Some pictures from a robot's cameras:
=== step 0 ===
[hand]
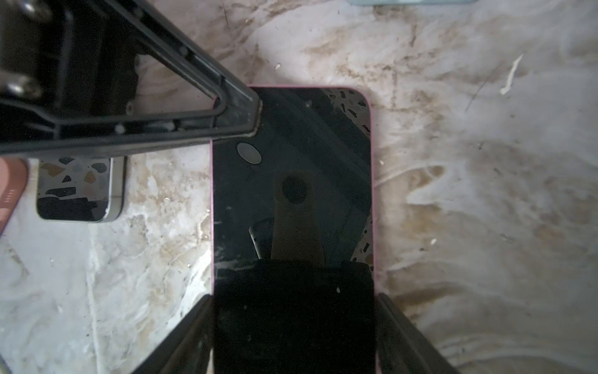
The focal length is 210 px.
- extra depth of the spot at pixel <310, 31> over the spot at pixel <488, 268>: 1.1 inches.
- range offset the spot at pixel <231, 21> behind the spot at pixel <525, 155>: 1.6 inches.
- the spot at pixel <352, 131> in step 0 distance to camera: 3.9 inches.
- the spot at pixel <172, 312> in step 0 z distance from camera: 4.8 inches.
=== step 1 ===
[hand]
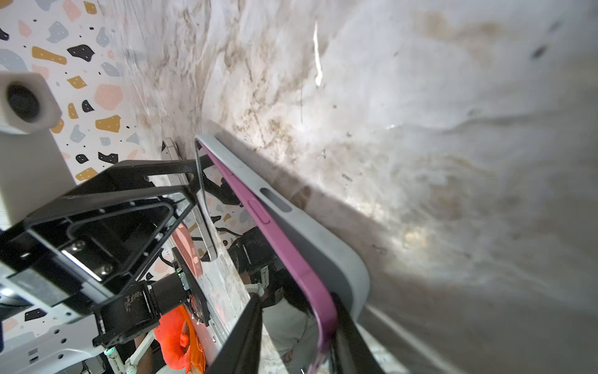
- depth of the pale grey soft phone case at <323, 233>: 3.4 inches.
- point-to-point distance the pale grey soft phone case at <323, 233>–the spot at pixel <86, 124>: 27.6 inches.
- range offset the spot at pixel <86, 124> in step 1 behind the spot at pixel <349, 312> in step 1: 17.3 inches.
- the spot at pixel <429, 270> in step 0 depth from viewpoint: 3.7 inches.
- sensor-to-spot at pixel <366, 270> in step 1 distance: 3.1 inches.
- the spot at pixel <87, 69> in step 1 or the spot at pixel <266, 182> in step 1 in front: The spot at pixel <266, 182> in step 1.
